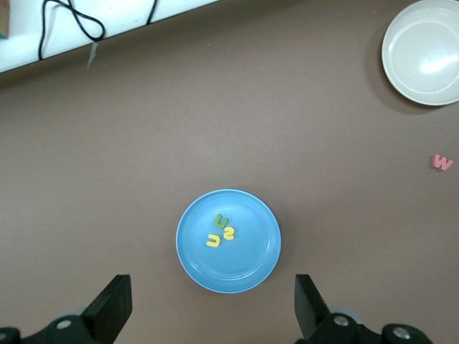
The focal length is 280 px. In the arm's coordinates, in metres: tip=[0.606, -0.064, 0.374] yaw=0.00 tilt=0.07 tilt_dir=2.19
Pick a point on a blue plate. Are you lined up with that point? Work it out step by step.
Blue plate: at (228, 233)
Where the gripper would land: (235, 202)
Offset right in the picture ≈ -0.014 m
Offset up in the picture ≈ -0.060 m
Picture right, in the arm's axes = (cos(yaw), sin(yaw)) = (cos(0.00), sin(0.00)) = (1.000, 0.000)
Picture up, in the arm's axes = (-sin(yaw), cos(yaw)) = (0.000, 1.000)
Move = offset right × picture right + offset up × picture up = -0.014 × (1.000, 0.000) + (-0.060) × (0.000, 1.000) = (-0.014, -0.060) m
Target = tip + move = (0.606, -0.064) + (-0.014, -0.060) = (0.592, -0.124) m
Distance to move = √((-0.014)² + (-0.060)²) = 0.062 m
Lined up (within 0.02 m)? 0.062 ≥ 0.02, so no
